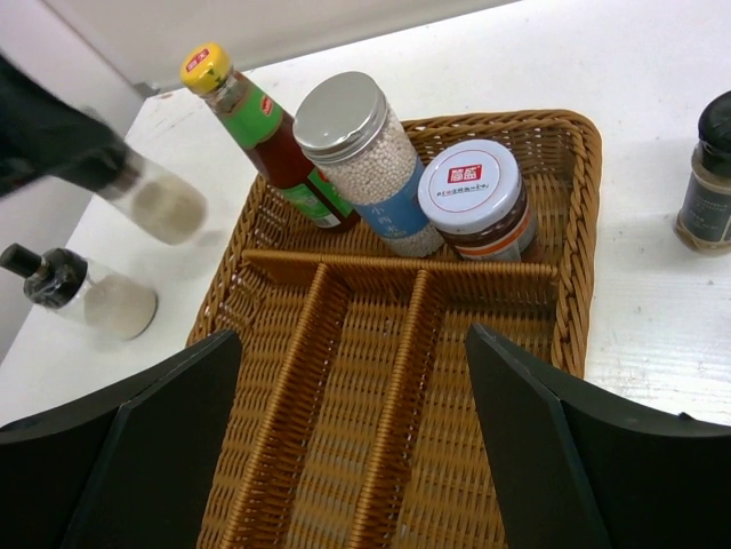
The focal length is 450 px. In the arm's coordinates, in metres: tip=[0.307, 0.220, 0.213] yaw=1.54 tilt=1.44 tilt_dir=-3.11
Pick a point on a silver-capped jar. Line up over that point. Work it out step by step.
Silver-capped jar: pixel (348, 130)
Going straight down, the gripper lands at: (484, 443)
Offset right in the picture: about -0.018 m
Offset up in the picture: about 0.142 m
Picture right, in the arm's axes = (cos(yaw), sin(yaw)) = (cos(1.54), sin(1.54)) = (0.031, 1.000)
Picture up, in the arm's axes = (-sin(yaw), cos(yaw)) = (-1.000, 0.031)
Move = offset right * picture right + offset up * picture up = -0.018 * (0.031, 1.000) + 0.142 * (-1.000, 0.031) = (-0.143, -0.014) m
Target = tip + move = (0.307, 0.220) + (-0.143, -0.014) = (0.164, 0.206) m
Distance to move = sqrt((-0.143)^2 + (-0.014)^2) = 0.144 m
Lined up already (within 0.02 m)? 0.144 >= 0.02, so no
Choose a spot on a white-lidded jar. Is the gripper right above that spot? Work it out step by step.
White-lidded jar: pixel (473, 197)
Going straight down, the gripper lands at: (484, 443)
Offset right in the picture: about 0.034 m, ignoring height (the point only appears left of the landing spot because of the viewpoint)
Offset up in the picture: about 0.115 m
Picture right, in the arm's axes = (cos(yaw), sin(yaw)) = (cos(1.54), sin(1.54)) = (0.031, 1.000)
Picture up, in the arm's axes = (-sin(yaw), cos(yaw)) = (-1.000, 0.031)
Move = offset right * picture right + offset up * picture up = 0.034 * (0.031, 1.000) + 0.115 * (-1.000, 0.031) = (-0.114, 0.038) m
Target = tip + move = (0.307, 0.220) + (-0.114, 0.038) = (0.193, 0.258) m
Distance to move = sqrt((-0.114)^2 + 0.038^2) = 0.120 m
Lined up (within 0.02 m)? 0.120 >= 0.02, so no
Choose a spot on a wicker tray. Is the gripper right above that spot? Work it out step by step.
Wicker tray: pixel (354, 448)
Going straight down, the gripper lands at: (484, 443)
Offset right in the picture: about -0.093 m
Offset up in the picture: about 0.005 m
Picture right, in the arm's axes = (cos(yaw), sin(yaw)) = (cos(1.54), sin(1.54)) = (0.031, 1.000)
Picture up, in the arm's axes = (-sin(yaw), cos(yaw)) = (-1.000, 0.031)
Move = offset right * picture right + offset up * picture up = -0.093 * (0.031, 1.000) + 0.005 * (-1.000, 0.031) = (-0.008, -0.093) m
Target = tip + move = (0.307, 0.220) + (-0.008, -0.093) = (0.299, 0.127) m
Distance to move = sqrt((-0.008)^2 + (-0.093)^2) = 0.093 m
Lined up (within 0.02 m)? 0.093 >= 0.02, so no
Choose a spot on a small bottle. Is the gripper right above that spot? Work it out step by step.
Small bottle: pixel (89, 294)
Going straight down, the gripper lands at: (484, 443)
Offset right in the picture: about -0.346 m
Offset up in the picture: about 0.157 m
Picture right, in the arm's axes = (cos(yaw), sin(yaw)) = (cos(1.54), sin(1.54)) = (0.031, 1.000)
Picture up, in the arm's axes = (-sin(yaw), cos(yaw)) = (-1.000, 0.031)
Move = offset right * picture right + offset up * picture up = -0.346 * (0.031, 1.000) + 0.157 * (-1.000, 0.031) = (-0.168, -0.341) m
Target = tip + move = (0.307, 0.220) + (-0.168, -0.341) = (0.139, -0.121) m
Distance to move = sqrt((-0.168)^2 + (-0.341)^2) = 0.380 m
Lined up (within 0.02 m)? 0.380 >= 0.02, so no
